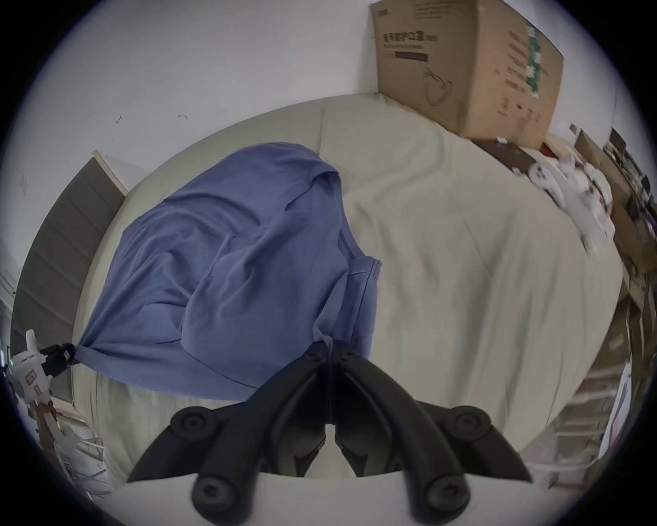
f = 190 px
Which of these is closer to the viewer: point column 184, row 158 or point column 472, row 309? Point column 472, row 309, it seems.
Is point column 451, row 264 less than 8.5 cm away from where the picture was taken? Nope
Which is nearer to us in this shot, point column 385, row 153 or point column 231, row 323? Point column 231, row 323 is nearer.
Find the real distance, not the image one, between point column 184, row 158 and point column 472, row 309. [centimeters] It's about 97 cm.
